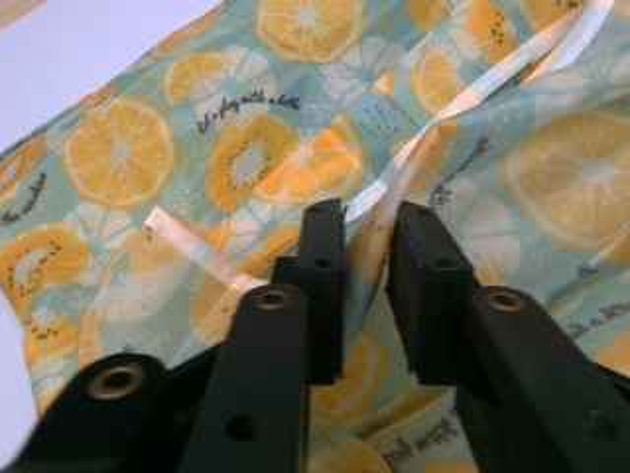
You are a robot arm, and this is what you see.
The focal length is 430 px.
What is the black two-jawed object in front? A robot gripper
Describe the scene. A black gripper is closing on a fold of thin, pale green fabric printed with orange and kiwi slices and dark lettering. The fabric has pale strips along some edges and lies crumpled on a light surface.
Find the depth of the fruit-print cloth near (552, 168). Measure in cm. about 12.7 cm
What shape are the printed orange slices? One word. Round
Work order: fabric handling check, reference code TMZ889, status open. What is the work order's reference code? The reference code is TMZ889.
